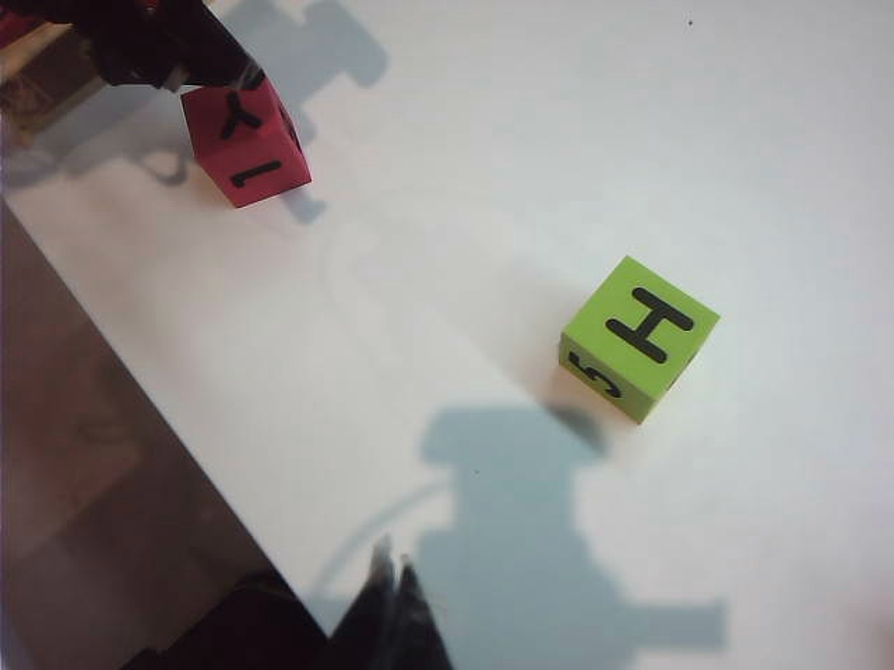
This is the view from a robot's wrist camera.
To be in the horizontal centre of the wrist-camera image, the green block at pixel [637, 331] would need to be nudged to the left.
The photo shows the green block at pixel [637, 331], relative to the red block at pixel [246, 147], on the right.
Looking at the image, the green block at pixel [637, 331] is positioned relative to the red block at pixel [246, 147] in this vertical direction: down.
